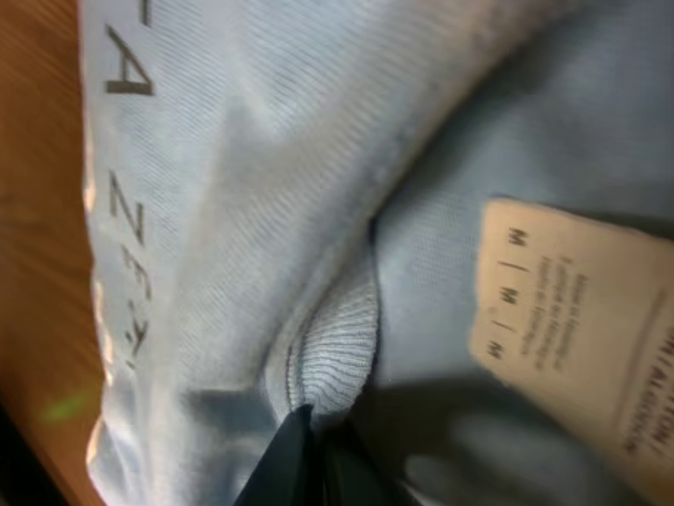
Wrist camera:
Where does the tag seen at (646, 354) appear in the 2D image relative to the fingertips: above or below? above
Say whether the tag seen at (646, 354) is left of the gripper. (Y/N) N
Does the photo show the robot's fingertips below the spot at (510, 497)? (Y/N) N
